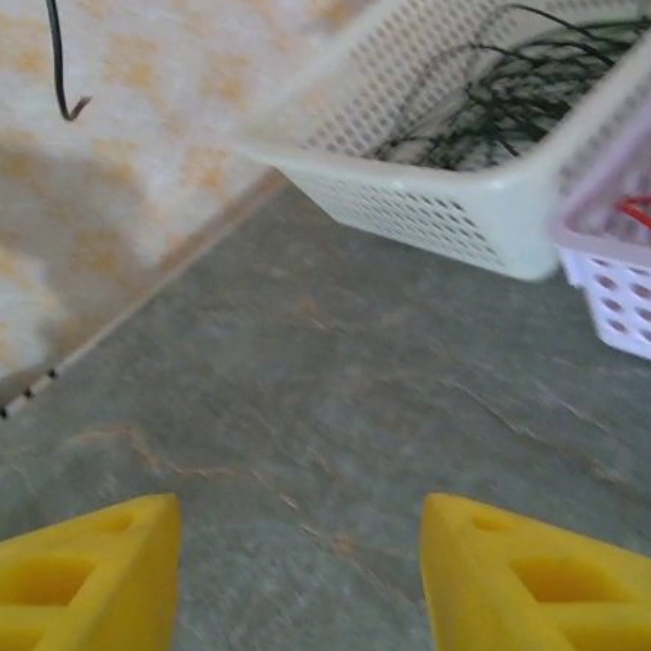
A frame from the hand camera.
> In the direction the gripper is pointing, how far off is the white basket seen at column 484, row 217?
About 7.5 in
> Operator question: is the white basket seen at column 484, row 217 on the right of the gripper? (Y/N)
Y
